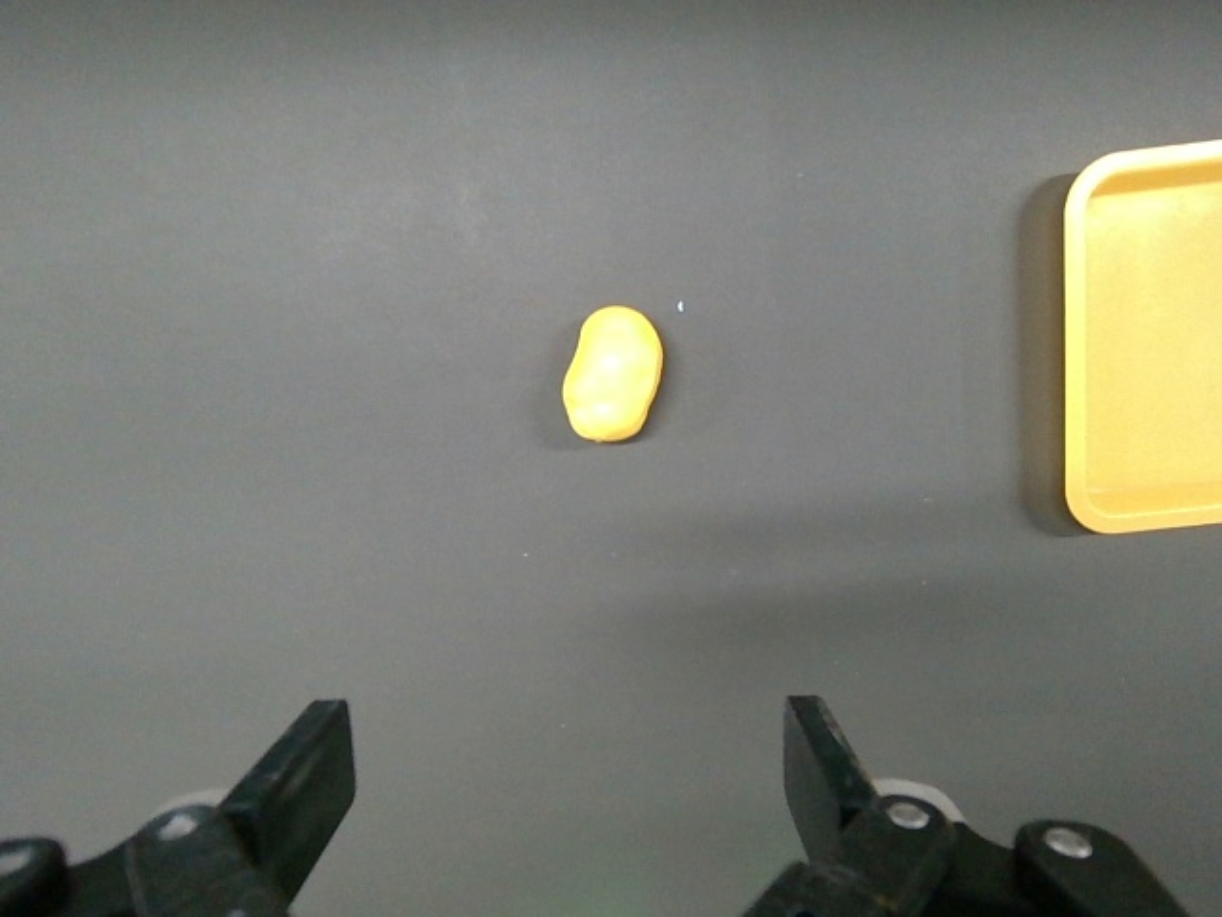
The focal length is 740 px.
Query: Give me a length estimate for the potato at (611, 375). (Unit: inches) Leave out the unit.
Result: 3.7
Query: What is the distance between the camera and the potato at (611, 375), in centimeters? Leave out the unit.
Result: 49.3
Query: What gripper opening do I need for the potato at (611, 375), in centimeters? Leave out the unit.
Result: 6.2
